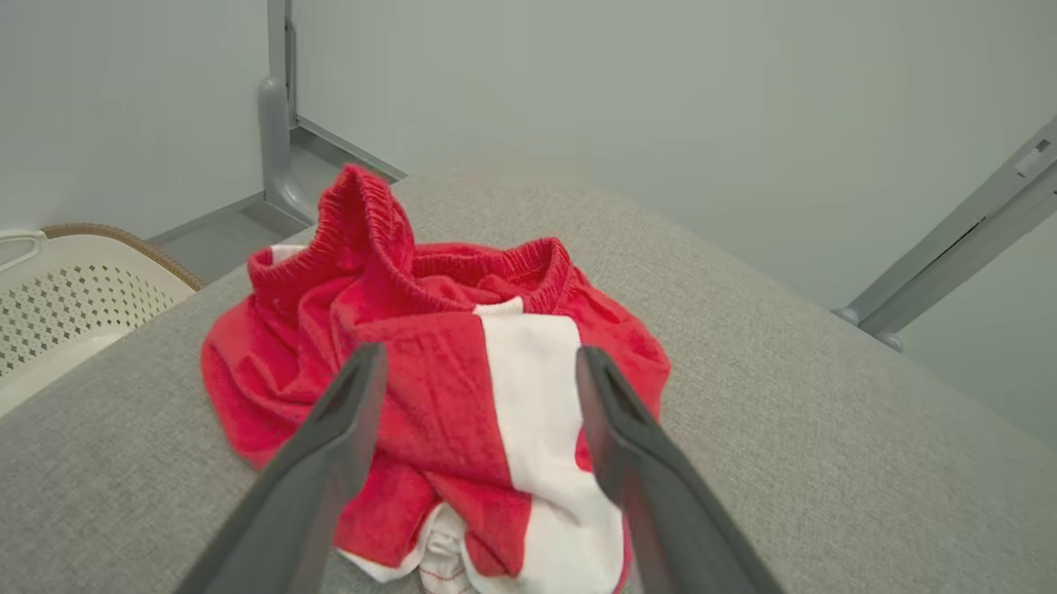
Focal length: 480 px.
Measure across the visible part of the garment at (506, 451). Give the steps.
Actual span ~ 16.9 cm
Edges: (298, 247), (625, 569)
Span in pixels = sqrt((625 - 298)**2 + (569 - 247)**2) = 459 px
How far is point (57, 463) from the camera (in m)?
0.17
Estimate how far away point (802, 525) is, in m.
0.21
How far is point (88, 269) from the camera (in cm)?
52.1
